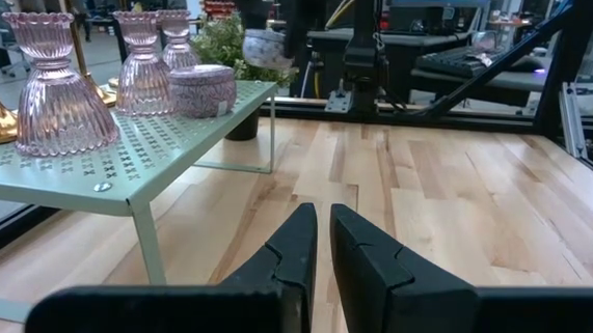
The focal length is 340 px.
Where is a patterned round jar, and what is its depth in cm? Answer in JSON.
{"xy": [201, 82], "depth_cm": 31.6}
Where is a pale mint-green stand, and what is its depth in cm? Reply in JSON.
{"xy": [107, 182], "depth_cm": 20.0}
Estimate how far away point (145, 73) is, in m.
0.330
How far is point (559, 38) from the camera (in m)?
0.597
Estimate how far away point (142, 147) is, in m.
0.250
